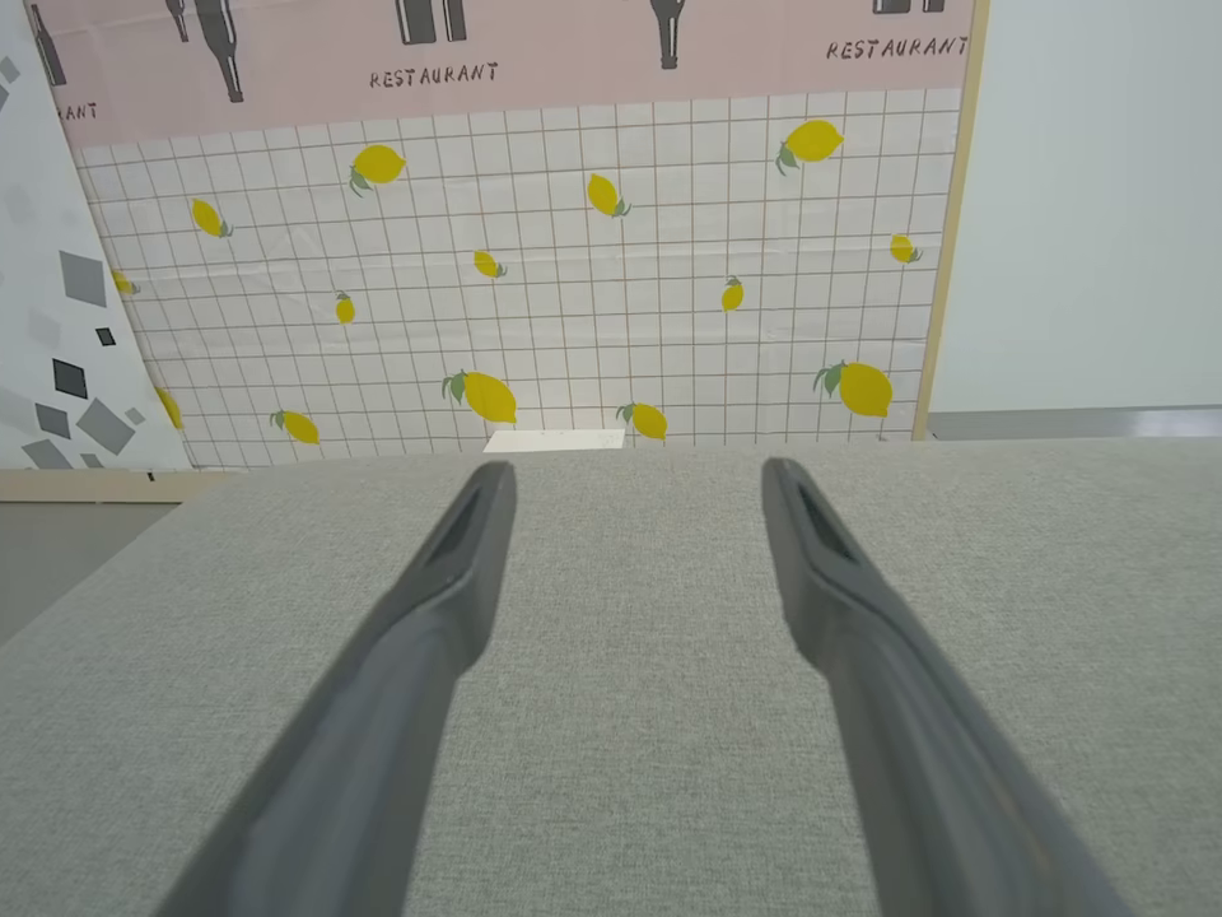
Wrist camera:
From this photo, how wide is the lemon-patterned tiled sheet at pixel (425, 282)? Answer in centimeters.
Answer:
It measures about 46.2cm.
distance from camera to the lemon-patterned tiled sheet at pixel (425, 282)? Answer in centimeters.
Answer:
93.0cm, roughly.
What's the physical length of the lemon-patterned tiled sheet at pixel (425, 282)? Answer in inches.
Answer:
Somewhere around 49.1in.
